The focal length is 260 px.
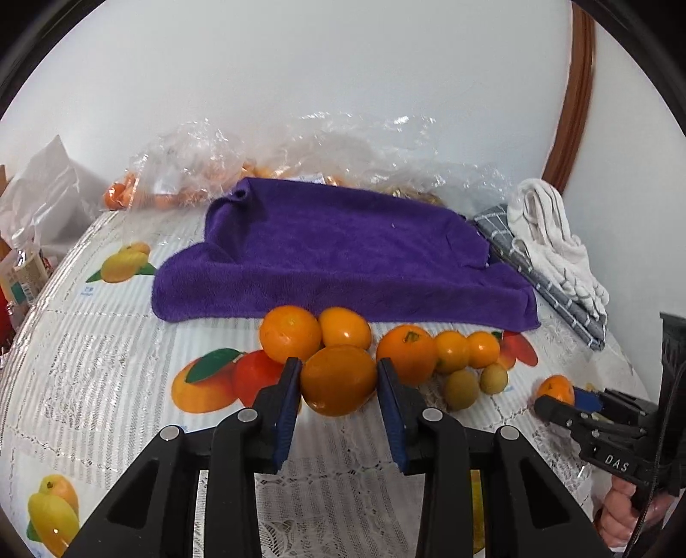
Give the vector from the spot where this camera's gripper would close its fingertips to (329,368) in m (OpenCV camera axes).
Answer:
(-0.004, -0.007, -0.028)

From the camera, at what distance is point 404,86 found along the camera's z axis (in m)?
0.35

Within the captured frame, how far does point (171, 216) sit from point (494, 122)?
2.089ft

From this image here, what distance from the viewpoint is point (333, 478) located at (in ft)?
0.38

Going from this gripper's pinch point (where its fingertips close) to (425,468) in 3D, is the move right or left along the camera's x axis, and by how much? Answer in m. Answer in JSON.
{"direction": "right", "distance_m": 0.026}

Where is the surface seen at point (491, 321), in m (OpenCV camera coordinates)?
(0.155, 0.024, 0.236)

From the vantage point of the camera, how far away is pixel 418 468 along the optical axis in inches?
2.51

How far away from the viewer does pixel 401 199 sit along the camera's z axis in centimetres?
36.2

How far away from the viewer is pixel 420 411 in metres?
0.08

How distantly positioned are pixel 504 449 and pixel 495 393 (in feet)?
0.46

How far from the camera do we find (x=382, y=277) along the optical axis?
196 millimetres

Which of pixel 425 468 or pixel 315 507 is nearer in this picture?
pixel 425 468

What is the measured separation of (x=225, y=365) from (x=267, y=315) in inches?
1.70

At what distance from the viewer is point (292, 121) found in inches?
13.73

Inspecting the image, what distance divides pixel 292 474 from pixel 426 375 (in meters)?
0.10

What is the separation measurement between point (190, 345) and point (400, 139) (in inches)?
16.19

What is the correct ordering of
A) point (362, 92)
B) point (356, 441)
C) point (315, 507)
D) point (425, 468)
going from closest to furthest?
point (425, 468) → point (315, 507) → point (356, 441) → point (362, 92)

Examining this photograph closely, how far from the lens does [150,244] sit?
0.23m

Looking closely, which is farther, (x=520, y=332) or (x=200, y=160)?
(x=200, y=160)

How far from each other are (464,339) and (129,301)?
269mm

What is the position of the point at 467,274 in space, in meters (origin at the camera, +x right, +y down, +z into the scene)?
(0.158, -0.028, 0.296)

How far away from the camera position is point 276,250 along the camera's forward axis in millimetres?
249

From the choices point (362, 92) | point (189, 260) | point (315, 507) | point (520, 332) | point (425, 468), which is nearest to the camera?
point (425, 468)

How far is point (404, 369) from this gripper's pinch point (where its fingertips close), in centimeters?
4.7

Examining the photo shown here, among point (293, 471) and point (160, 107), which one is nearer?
point (293, 471)

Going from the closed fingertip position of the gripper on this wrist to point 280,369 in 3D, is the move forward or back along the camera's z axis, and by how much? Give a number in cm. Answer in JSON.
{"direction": "forward", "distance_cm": 3.1}

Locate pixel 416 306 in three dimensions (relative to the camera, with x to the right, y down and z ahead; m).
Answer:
(0.064, 0.007, 0.211)
